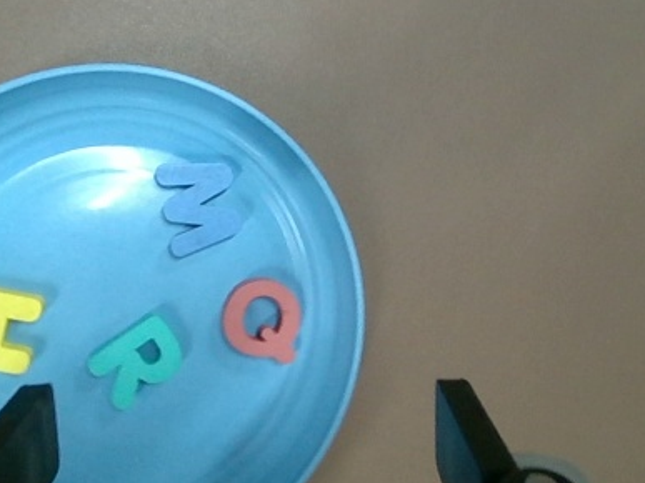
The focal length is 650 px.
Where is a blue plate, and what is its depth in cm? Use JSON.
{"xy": [37, 190], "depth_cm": 25.8}
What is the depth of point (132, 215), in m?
0.265
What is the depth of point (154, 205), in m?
0.268
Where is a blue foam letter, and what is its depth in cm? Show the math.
Location: (217, 224)
Edge pixels: (191, 163), (208, 244)
Span in the image = sqrt((208 - 191)**2 + (244 - 163)**2) = 83 px
Real span ~ 3.5 cm
Distance = focal length * real span / span in the image = 650 * 3.5 / 83 = 27.4 cm
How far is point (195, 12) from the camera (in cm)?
28.1
